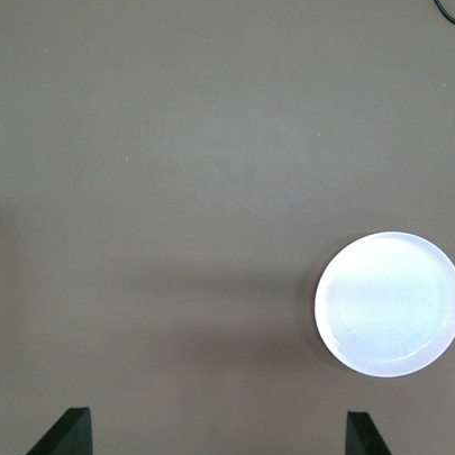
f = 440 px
claw tip to the white round plate located at 389,294 distance	43.1 centimeters
